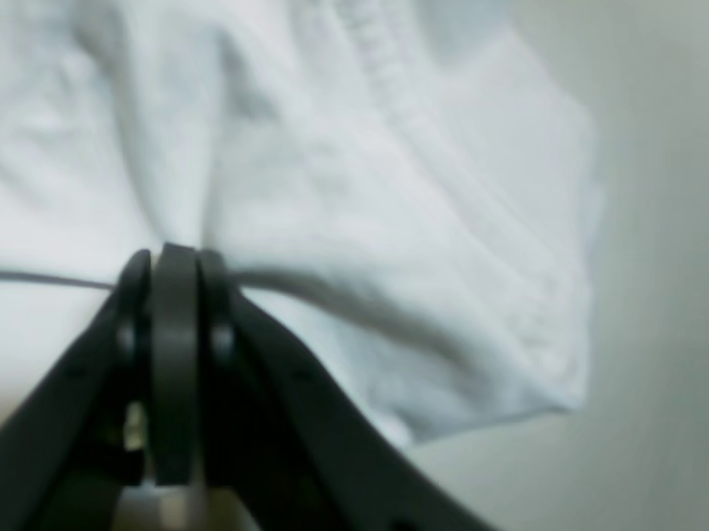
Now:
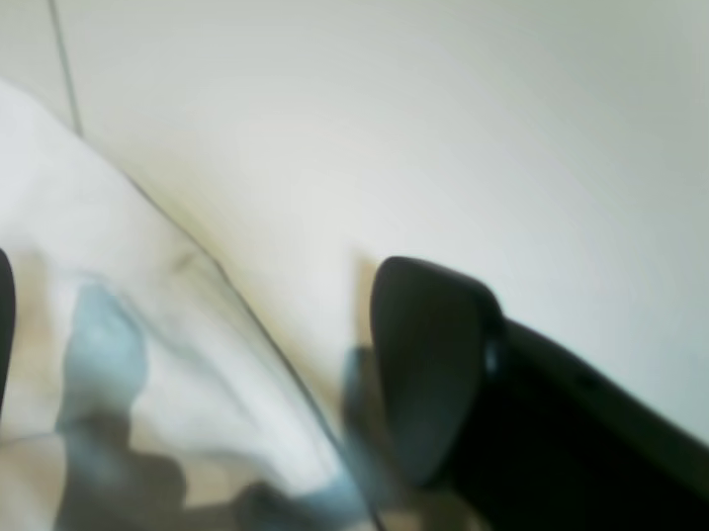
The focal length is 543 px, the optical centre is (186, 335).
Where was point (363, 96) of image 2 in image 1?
out of view
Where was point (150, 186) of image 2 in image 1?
out of view
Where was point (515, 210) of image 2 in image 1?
out of view
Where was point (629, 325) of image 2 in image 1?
out of view
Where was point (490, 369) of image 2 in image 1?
on the gripper
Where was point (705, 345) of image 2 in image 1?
out of view
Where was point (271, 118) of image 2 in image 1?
out of view
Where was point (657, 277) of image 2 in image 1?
out of view
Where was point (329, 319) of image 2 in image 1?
out of view
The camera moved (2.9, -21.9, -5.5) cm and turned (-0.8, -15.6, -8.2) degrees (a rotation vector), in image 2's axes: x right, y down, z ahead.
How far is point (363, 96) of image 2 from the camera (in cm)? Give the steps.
In image 1: out of view, so can't triangulate
Estimated depth ≈ 13.7 cm
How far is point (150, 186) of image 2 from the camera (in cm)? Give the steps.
In image 1: out of view, so can't triangulate
Estimated depth ≈ 15.5 cm
